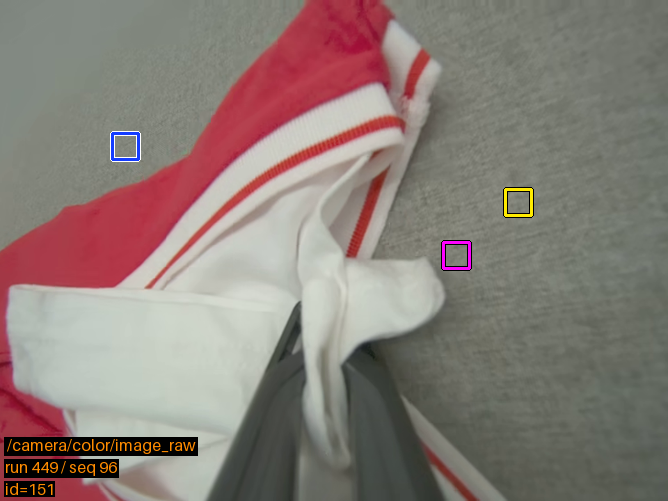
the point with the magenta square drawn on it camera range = 0.080 metres
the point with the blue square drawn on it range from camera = 0.171 metres
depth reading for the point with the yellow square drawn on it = 0.076 metres
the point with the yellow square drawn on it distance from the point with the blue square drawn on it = 0.178 metres
